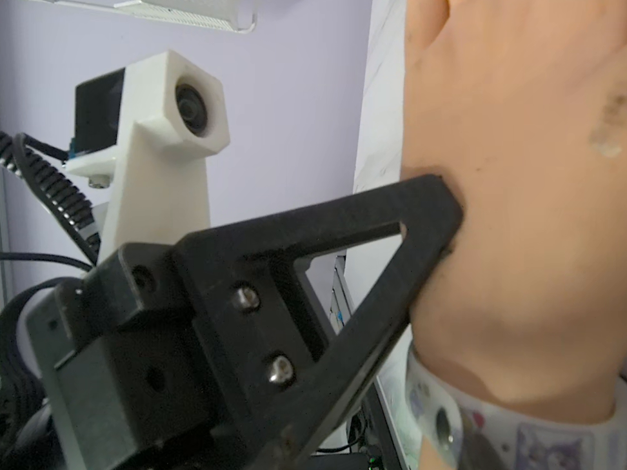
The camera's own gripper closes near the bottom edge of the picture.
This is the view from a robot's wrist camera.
Relative to the gripper, how far over to the left or right is the white patterned watch?
a) 40 millimeters to the left
b) 40 millimeters to the right

b) 40 millimeters to the right

